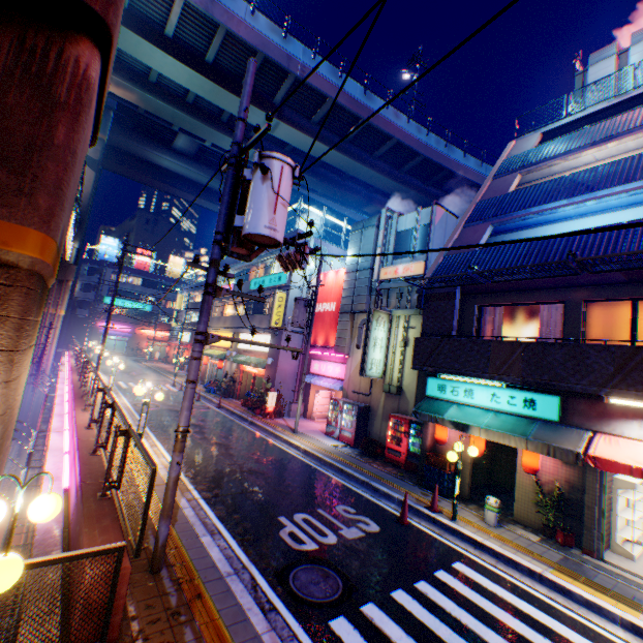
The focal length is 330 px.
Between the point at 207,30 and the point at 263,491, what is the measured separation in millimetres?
28361

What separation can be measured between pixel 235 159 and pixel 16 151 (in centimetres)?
350

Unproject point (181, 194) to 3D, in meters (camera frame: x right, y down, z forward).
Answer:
(-19.87, -18.00, 47.01)

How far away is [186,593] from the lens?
5370 mm

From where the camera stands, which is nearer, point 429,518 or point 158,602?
point 158,602

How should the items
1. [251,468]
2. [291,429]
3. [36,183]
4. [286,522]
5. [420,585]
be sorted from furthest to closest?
[291,429], [251,468], [286,522], [420,585], [36,183]

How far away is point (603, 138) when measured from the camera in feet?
41.0

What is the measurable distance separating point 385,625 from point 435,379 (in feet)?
26.9

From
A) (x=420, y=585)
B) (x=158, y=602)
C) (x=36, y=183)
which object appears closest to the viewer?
(x=36, y=183)

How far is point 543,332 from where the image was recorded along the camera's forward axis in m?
10.6

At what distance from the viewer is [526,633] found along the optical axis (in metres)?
5.89

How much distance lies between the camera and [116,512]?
18.4ft

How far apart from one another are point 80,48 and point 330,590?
9.50 metres

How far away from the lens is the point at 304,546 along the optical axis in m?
7.59

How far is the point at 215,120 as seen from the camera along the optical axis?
98.5 ft

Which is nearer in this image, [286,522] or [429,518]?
[286,522]

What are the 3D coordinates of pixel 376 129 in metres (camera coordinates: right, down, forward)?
(4.91, -16.97, 29.19)

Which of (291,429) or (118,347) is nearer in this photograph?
(291,429)

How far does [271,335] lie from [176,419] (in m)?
8.19

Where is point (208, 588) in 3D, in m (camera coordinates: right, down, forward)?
(-1.89, 4.47, 5.55)

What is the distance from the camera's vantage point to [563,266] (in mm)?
9134

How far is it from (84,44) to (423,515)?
12.7m

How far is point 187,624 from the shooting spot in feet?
15.7
